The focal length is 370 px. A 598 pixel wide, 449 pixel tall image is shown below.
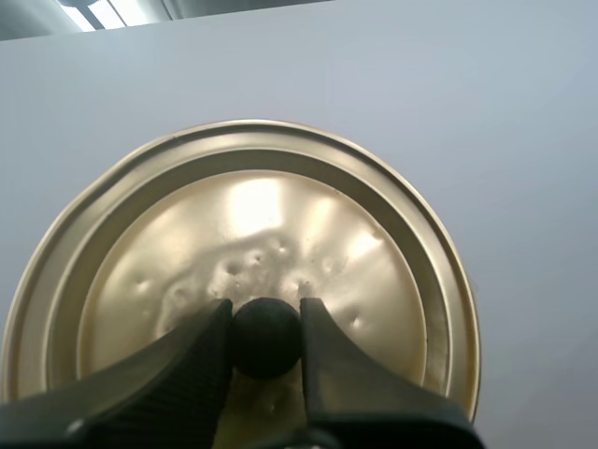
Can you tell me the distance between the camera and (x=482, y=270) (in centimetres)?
41.7

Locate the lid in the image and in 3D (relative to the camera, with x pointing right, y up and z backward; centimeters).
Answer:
[279,224], at (-1.1, -0.1, -15.9)

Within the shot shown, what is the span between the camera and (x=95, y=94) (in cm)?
39.8

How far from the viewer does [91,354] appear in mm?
143

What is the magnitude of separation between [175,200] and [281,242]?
0.050 metres

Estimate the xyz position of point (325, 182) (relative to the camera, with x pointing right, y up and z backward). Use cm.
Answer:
(0.9, 1.9, -16.6)

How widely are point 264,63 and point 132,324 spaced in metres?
0.347

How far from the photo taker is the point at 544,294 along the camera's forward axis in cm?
42.1

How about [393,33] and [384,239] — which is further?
[393,33]

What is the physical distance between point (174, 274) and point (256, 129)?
2.80 inches

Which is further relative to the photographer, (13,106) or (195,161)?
(13,106)

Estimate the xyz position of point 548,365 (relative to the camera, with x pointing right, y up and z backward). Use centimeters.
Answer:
(28.6, -16.7, -42.4)

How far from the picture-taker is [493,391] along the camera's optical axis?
1.379 feet

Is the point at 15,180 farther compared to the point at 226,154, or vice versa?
the point at 15,180

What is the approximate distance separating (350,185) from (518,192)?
0.344m

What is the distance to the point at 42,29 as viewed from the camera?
437 mm

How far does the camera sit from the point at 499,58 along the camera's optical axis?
42.7 cm

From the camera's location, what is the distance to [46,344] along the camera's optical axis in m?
0.134
